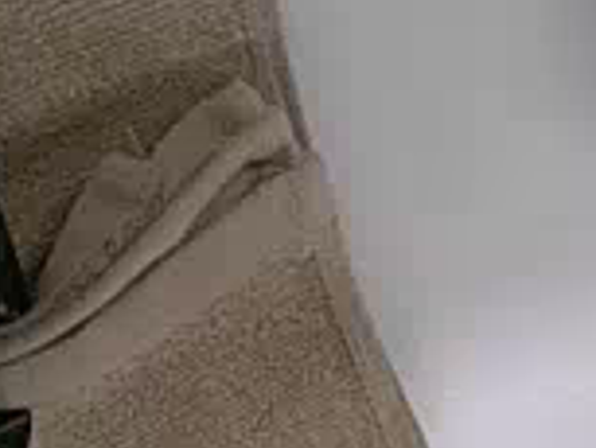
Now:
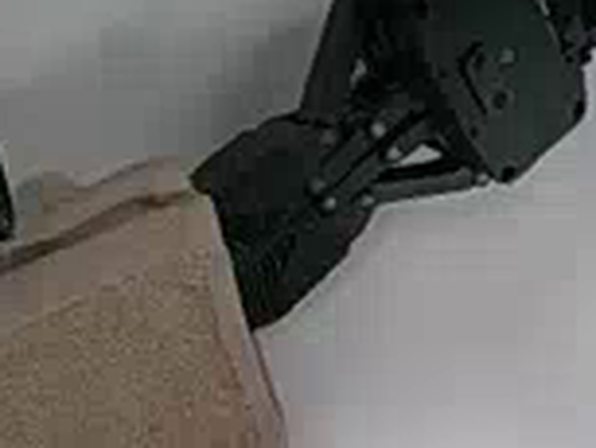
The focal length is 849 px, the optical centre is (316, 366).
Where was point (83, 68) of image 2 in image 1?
out of view
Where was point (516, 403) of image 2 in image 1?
out of view
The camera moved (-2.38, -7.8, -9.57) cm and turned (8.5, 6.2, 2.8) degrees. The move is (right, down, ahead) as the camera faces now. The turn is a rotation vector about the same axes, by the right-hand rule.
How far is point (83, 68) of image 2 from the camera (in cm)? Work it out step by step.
Same point in image 1: out of view, so can't triangulate
Estimated depth ≈ 29.2 cm
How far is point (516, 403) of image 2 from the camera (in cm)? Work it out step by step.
Same point in image 1: out of view, so can't triangulate
Estimated depth ≈ 42.9 cm
